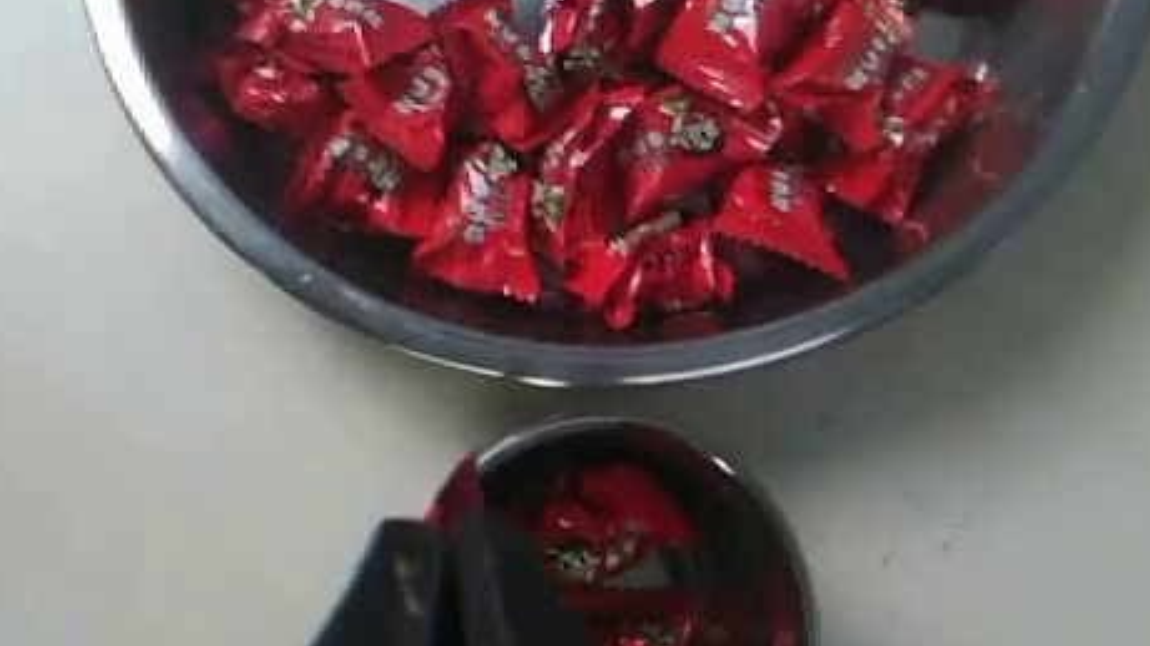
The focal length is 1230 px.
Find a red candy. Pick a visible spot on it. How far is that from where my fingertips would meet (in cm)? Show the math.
Where the fingertips would meet: pixel (454, 604), depth ~ 12.0 cm
Red candy: pixel (477, 245), depth ~ 27.0 cm
Forward = object depth - fingertip depth = 27.0 - 12.0 = 15.0 cm
Right of the fingertips ~ 0.4 cm
Down from the fingertips ~ -3.9 cm
Distance = sqrt(forward**2 + right**2 + down**2) = sqrt(15.0**2 + 0.4**2 + (-3.9)**2) = 15.5 cm
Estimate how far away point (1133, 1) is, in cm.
25.2
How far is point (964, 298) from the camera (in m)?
0.279
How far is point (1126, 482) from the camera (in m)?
0.268
